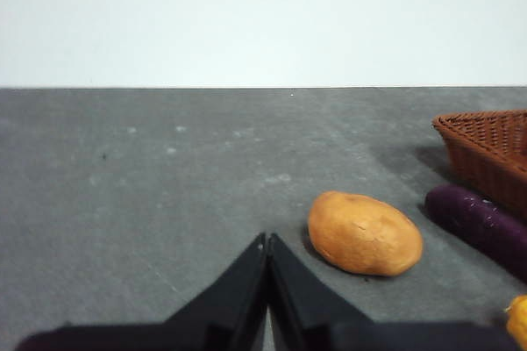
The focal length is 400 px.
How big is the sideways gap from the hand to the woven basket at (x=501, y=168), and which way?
24.5 centimetres to the right
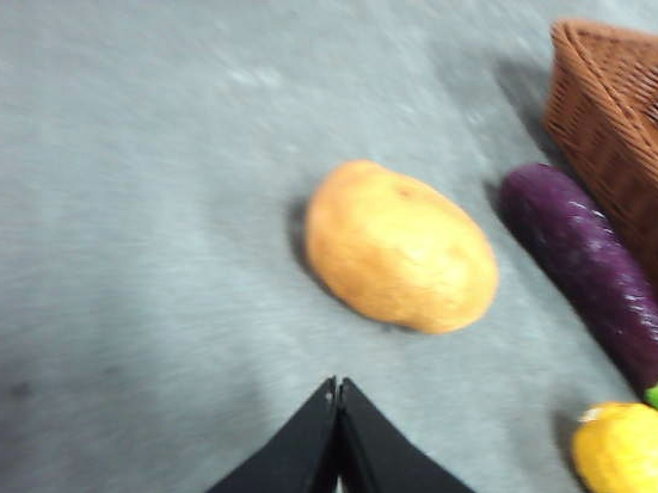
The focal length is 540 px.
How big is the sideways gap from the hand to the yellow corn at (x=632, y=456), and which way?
12.2 centimetres to the right
